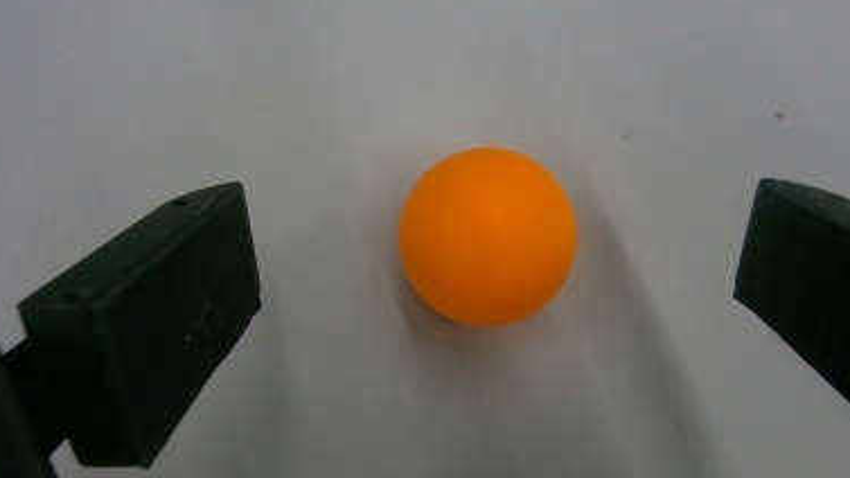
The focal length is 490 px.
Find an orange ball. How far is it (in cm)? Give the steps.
Location: (490, 235)
Endpoints: (397, 236), (576, 236)
Size in the image = 576 - 397 = 179 px
True size ≈ 3.9 cm
Depth = focal length · true size / size in the image = 490 · 3.9 / 179 = 10.7 cm
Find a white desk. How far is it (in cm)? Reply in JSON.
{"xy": [458, 39], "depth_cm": 15.2}
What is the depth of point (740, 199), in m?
0.14
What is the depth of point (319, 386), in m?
0.12
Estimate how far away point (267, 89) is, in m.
0.15
